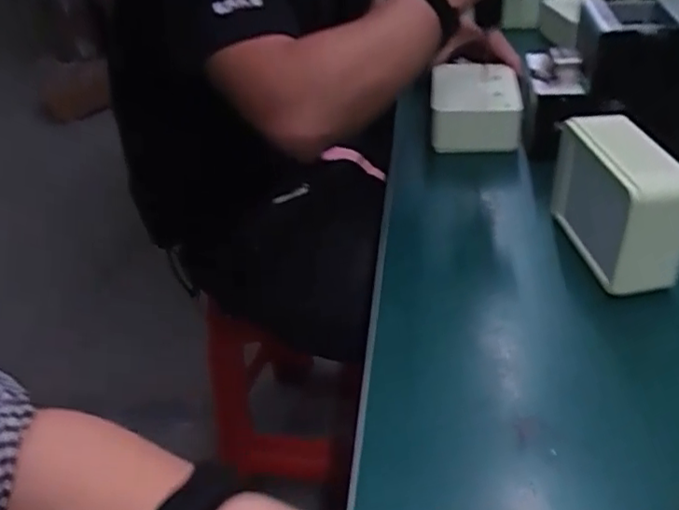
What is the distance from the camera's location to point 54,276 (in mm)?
1492

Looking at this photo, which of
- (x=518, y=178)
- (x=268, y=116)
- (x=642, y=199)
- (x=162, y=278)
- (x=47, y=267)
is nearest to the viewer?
(x=642, y=199)

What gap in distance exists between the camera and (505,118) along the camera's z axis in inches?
28.13

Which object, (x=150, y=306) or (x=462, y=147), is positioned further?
(x=150, y=306)

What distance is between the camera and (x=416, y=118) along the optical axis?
2.442ft

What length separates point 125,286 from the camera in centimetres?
130.9

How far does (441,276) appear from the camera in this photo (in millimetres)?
647

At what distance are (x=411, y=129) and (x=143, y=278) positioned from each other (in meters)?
0.725

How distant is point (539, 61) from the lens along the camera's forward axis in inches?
29.34

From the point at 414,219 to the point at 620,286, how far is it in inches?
9.28

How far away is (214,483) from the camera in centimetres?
23.8

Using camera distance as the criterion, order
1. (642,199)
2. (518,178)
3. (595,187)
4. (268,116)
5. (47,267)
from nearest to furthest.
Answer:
1. (642,199)
2. (595,187)
3. (268,116)
4. (518,178)
5. (47,267)

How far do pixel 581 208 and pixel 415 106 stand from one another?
25.6cm

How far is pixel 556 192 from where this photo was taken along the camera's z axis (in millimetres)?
600

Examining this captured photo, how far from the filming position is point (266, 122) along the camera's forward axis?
63.9 cm

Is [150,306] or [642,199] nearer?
[642,199]

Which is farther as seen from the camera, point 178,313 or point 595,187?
point 178,313

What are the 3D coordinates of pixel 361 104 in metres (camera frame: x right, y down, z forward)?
(0.023, -0.152, 0.613)

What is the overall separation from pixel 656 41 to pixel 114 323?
1.179 m

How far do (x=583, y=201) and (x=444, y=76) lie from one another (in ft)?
1.071

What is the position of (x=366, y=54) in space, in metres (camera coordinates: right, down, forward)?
(0.025, -0.186, 0.563)

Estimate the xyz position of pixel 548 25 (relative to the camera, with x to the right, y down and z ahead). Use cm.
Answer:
(38.4, -42.0, 108.6)

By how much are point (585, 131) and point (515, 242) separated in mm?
154
